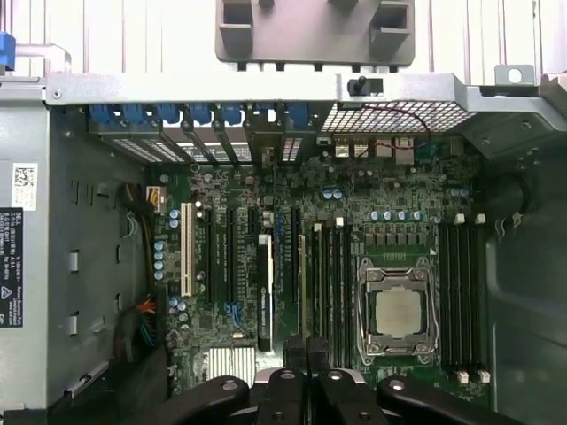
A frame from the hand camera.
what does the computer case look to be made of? Grey sheet metal
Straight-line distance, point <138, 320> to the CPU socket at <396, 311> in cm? 22.8
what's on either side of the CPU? There are long black memory slots on both the left and right of the CPU.
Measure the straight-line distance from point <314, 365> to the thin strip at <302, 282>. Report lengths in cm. 20.8
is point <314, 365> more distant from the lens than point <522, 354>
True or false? false
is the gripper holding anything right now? No, the black gripper at the bottom edge doesn't appear to be holding anything.
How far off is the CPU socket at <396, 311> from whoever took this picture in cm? 33.1
